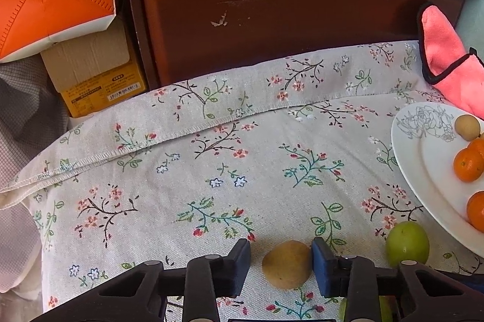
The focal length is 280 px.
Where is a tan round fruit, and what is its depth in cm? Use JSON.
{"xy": [287, 265], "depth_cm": 14.6}
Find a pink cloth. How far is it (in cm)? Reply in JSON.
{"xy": [468, 78], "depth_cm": 29.9}
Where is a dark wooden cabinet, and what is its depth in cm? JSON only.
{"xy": [301, 8], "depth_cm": 23.1}
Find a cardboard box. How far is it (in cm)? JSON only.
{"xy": [94, 71], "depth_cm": 28.1}
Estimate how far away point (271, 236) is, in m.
0.18
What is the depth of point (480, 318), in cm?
5.1
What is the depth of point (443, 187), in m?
0.21
